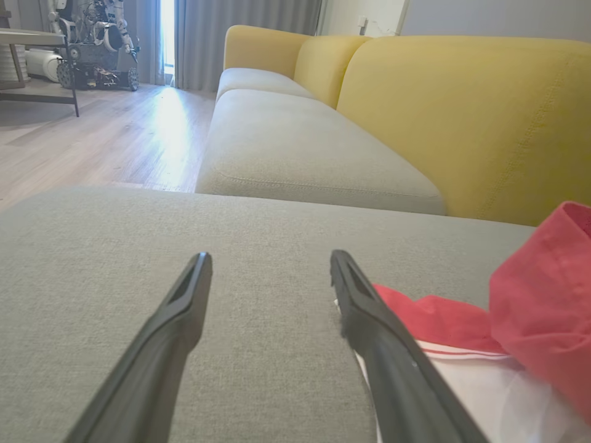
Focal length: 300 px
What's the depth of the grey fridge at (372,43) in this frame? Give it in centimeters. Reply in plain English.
I don't see a grey fridge.

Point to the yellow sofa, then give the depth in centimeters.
(490,111), 68.3 cm

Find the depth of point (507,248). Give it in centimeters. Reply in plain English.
Approximately 42.3 cm.

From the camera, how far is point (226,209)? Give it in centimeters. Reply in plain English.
39.4 cm, roughly.

